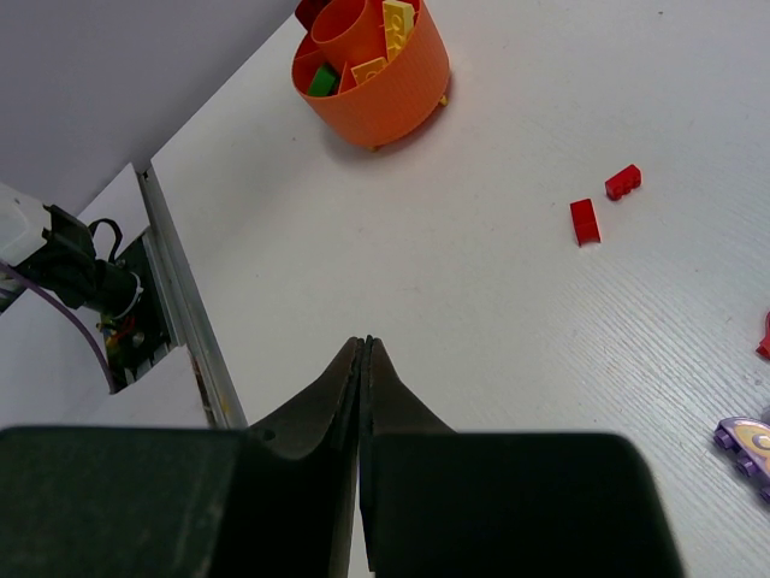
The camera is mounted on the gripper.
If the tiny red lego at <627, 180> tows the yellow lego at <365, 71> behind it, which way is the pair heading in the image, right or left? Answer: Right
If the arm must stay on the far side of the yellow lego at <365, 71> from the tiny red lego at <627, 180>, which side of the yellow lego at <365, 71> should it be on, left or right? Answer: Left
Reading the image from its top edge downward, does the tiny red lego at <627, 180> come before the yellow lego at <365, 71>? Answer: No
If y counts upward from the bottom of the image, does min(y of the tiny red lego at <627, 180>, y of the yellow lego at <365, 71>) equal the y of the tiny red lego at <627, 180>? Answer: Yes
